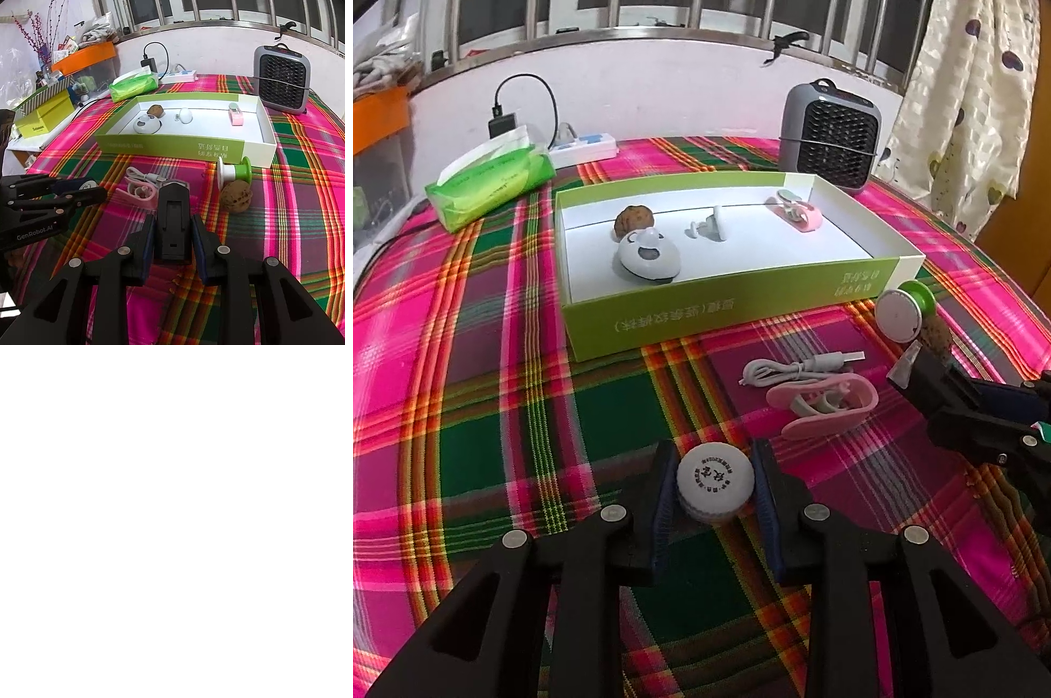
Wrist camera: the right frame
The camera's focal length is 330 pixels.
gripper aperture needed for the white round bottle cap at pixel [714, 479] (meters)?
about 0.027 m

Which is farther from the spot the photo was taken from, the walnut at pixel [634, 218] or the green-and-white open box at pixel [659, 317]?
the walnut

